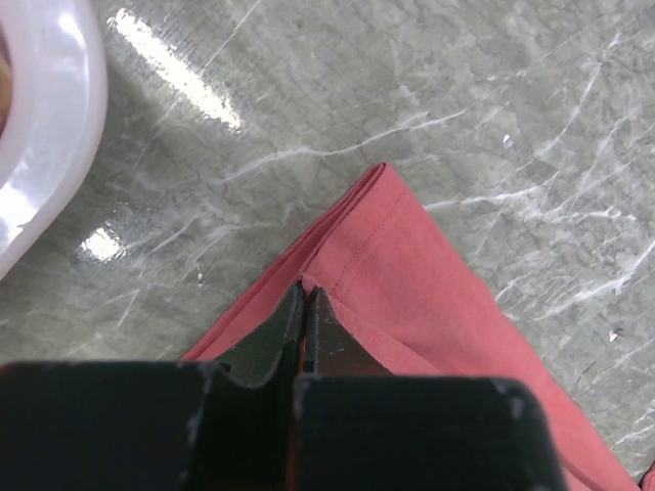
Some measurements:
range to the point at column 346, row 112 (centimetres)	19.1
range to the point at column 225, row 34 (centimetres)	16.7
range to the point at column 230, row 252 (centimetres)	19.0
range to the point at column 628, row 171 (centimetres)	25.6
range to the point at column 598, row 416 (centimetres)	30.6
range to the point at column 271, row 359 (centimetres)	8.1
